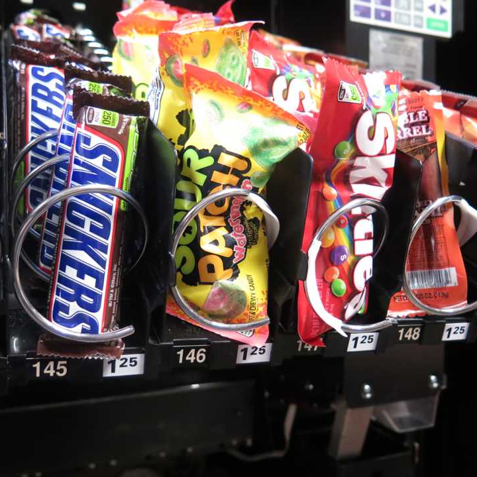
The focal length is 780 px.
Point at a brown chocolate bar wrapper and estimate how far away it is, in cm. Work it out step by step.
Location: (77, 348)
Opposite edges: (38, 346), (123, 351)
Span in the image = sqrt((123 - 38)^2 + (351 - 346)^2) = 85 px
Real span: about 4.4 cm
Depth = focal length * real span / span in the image = 780 * 4.4 / 85 = 40.4 cm
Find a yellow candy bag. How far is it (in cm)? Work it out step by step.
Location: (228, 222)
Opposite edges: (222, 335), (232, 83)
Span in the image = sqrt((232 - 222)^2 + (335 - 83)^2) = 252 px
Real span: about 13.5 cm
Depth = focal length * real span / span in the image = 780 * 13.5 / 252 = 41.8 cm
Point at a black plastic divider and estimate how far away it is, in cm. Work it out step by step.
Location: (287, 250)
Opposite edges: (279, 364), (297, 149)
Span in the image = sqrt((297 - 279)^2 + (364 - 149)^2) = 216 px
Real span: about 11.7 cm
Depth = focal length * real span / span in the image = 780 * 11.7 / 216 = 42.2 cm
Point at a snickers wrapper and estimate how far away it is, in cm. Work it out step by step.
Location: (95, 212)
Opposite edges: (79, 332), (111, 97)
Span in the image = sqrt((111 - 79)^2 + (332 - 97)^2) = 237 px
Real span: about 12.0 cm
Depth = focal length * real span / span in the image = 780 * 12.0 / 237 = 39.5 cm
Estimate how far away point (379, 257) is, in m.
0.48
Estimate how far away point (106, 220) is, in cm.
39.9
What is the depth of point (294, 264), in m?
0.42
